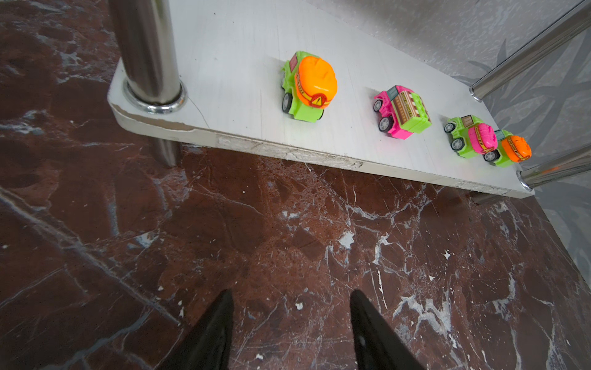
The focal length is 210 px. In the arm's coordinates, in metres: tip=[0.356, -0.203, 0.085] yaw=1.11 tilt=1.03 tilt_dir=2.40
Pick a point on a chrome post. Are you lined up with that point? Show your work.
Chrome post: pixel (144, 48)
Going straight down, the gripper lands at: (250, 306)
Offset right in the image ≈ -0.081 m
Offset up in the image ≈ 0.091 m
Image right, in the arm's axes = (cos(yaw), sin(yaw)) = (cos(1.11), sin(1.11)) = (0.445, 0.896)
Image up, in the arm's axes = (-sin(yaw), cos(yaw)) = (-0.896, 0.445)
Move = offset right × image right + offset up × image up = -0.081 × (0.445, 0.896) + 0.091 × (-0.896, 0.445) = (-0.118, -0.032) m
Goal = tip + move = (0.356, -0.203) + (-0.118, -0.032) = (0.238, -0.235) m
Length of the move = √((-0.118)² + (-0.032)²) = 0.122 m
Lined up (within 0.02 m)? 0.122 ≥ 0.02, so no
